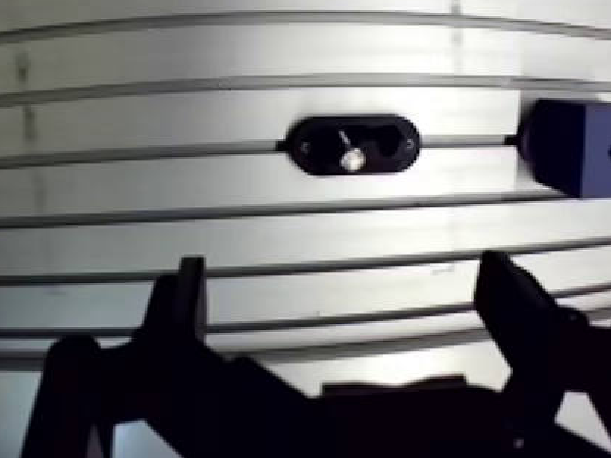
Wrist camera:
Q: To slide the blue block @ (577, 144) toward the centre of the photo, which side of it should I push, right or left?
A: Right.
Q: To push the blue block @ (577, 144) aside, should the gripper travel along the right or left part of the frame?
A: Right.
